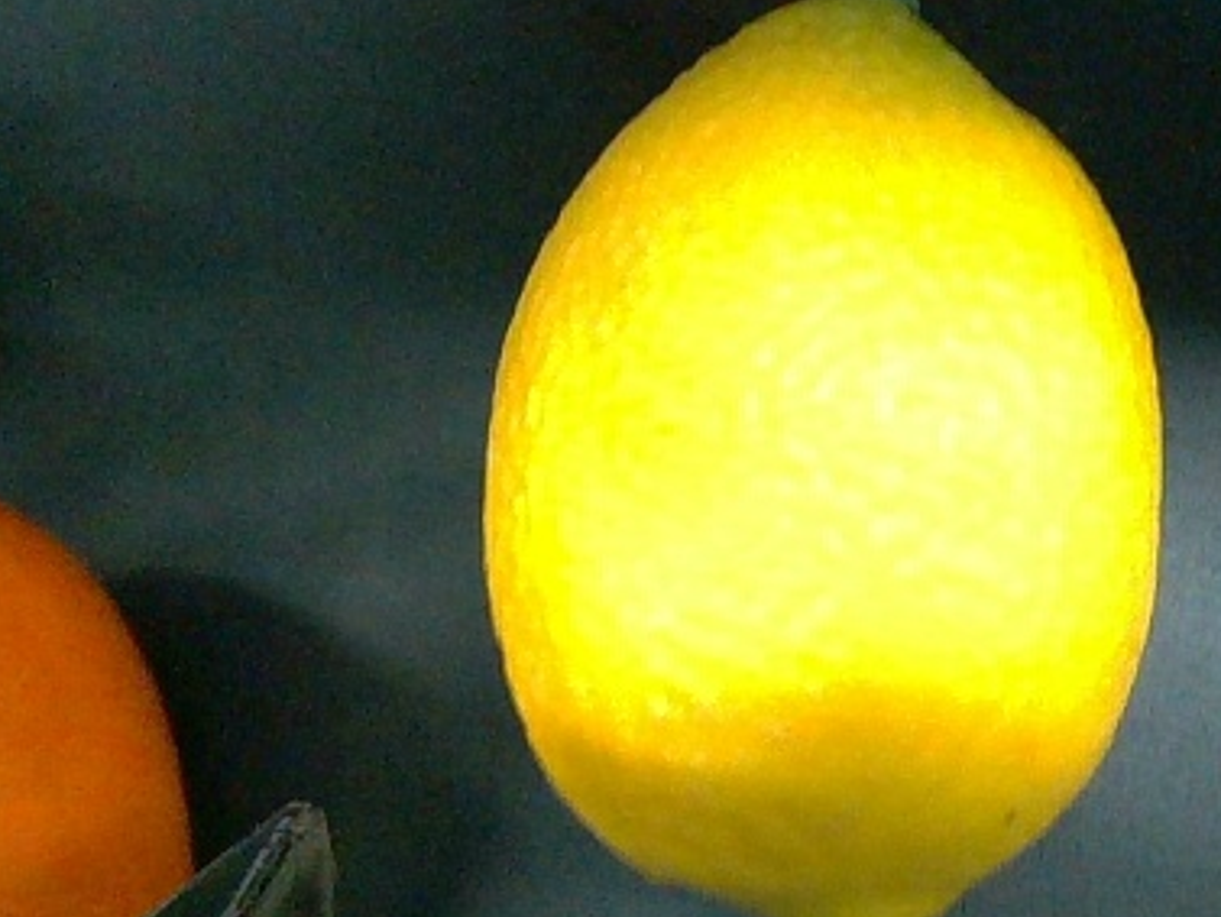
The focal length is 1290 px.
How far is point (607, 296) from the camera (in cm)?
10.3
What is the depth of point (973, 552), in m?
0.095
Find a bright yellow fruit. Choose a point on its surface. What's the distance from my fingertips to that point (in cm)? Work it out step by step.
Where the fingertips would meet: pixel (840, 859), depth ≈ 10.0 cm
Bright yellow fruit: pixel (827, 439), depth ≈ 9.5 cm
Ahead = object depth - fingertip depth = 9.5 - 10.0 = -0.5 cm
Right of the fingertips ≈ -0.1 cm
Down from the fingertips ≈ -3.2 cm
Distance = √(ahead² + right² + down²) = √((-0.5)² + (-0.1)² + (-3.2)²) = 3.2 cm
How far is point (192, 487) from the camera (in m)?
0.166
